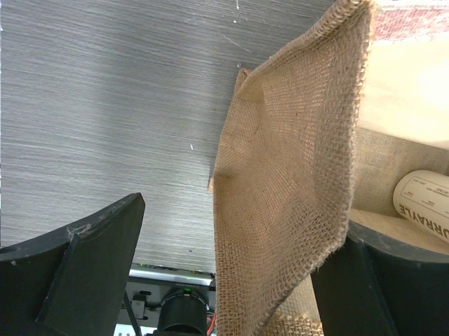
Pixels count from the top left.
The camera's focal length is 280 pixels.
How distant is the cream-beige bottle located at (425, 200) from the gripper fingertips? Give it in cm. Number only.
28.4

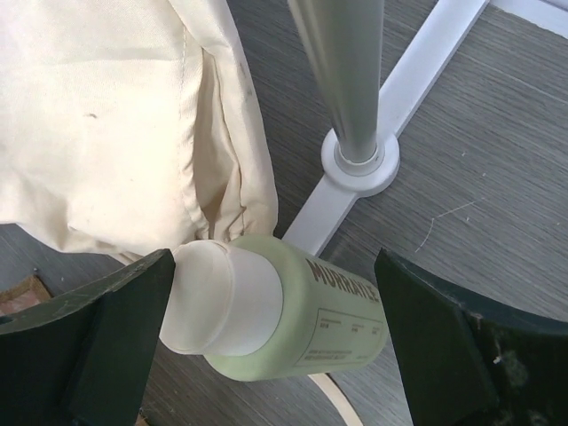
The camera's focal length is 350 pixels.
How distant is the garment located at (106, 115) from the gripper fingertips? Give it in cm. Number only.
11.1

